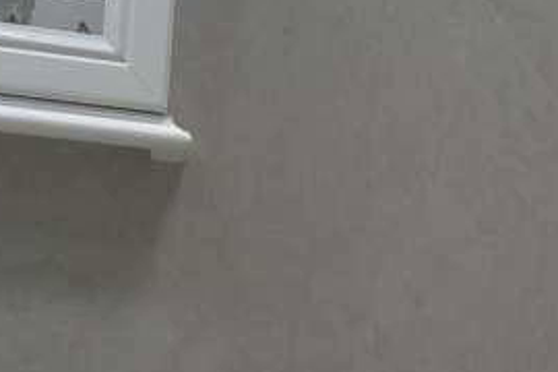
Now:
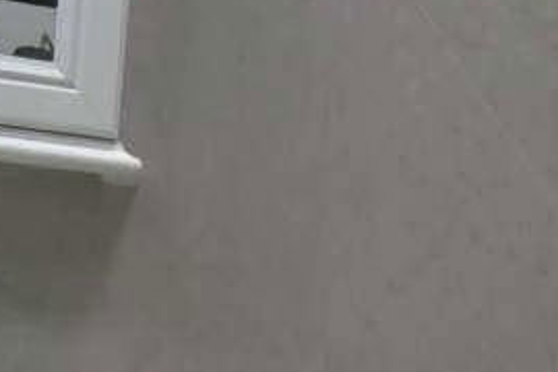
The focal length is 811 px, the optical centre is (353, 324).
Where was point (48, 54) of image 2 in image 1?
[96, 30]
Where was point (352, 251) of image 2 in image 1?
[400, 226]
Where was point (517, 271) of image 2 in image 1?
out of view
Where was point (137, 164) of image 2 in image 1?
[186, 137]
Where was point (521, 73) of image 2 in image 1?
out of view
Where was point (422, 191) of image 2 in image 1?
[471, 164]
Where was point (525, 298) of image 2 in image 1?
out of view
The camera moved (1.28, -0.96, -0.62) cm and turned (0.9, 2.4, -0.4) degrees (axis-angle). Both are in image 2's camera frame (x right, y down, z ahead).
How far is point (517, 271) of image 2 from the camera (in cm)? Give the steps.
Same point in image 1: out of view, so can't triangulate
Depth by eye ≈ 70.8 cm
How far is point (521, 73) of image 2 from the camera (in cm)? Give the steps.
Same point in image 1: out of view, so can't triangulate
Depth by eye ≈ 68.4 cm
